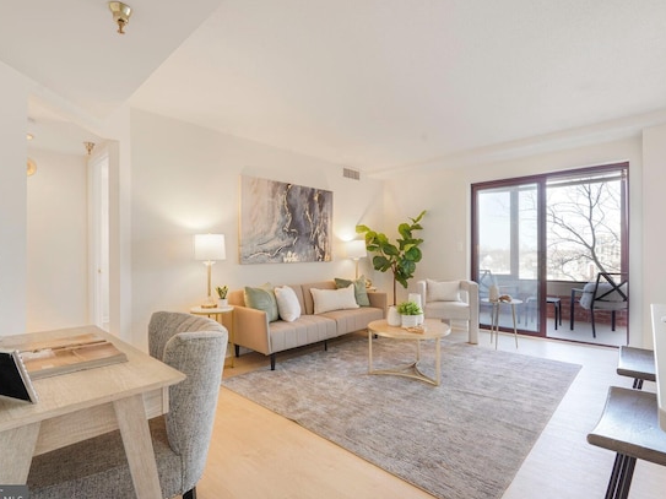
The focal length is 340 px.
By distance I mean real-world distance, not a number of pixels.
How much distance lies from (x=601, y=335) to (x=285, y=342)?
168 inches

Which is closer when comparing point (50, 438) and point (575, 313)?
point (50, 438)

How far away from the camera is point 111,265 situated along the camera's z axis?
3.27 metres

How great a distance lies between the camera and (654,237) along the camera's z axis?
3632 millimetres

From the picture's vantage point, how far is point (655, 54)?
7.84ft

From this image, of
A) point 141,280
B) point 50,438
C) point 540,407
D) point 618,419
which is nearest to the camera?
point 50,438

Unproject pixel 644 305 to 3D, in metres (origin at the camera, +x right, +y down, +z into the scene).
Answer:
(3.48, 0.63, 3.71)

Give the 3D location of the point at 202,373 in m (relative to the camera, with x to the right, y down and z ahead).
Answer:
(-0.48, 0.46, 1.25)

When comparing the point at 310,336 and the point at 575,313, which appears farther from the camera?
the point at 575,313

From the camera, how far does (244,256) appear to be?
410 centimetres

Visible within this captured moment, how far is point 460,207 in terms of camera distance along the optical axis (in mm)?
5305

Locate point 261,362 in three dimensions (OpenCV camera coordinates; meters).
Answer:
(-0.79, 1.25, 3.72)

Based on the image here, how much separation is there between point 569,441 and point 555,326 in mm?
3176

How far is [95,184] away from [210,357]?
417 cm

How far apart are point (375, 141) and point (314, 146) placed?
83 centimetres

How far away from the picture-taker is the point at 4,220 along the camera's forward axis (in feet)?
6.15

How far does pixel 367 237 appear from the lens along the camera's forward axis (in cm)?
561

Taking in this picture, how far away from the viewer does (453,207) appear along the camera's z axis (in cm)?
538

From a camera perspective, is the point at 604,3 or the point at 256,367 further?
the point at 256,367

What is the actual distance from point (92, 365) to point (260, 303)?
2.47 metres

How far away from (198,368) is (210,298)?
2.48 metres

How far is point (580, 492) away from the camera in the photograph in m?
1.69

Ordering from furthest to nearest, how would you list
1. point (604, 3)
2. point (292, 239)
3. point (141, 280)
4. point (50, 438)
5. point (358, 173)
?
point (358, 173) → point (292, 239) → point (141, 280) → point (604, 3) → point (50, 438)
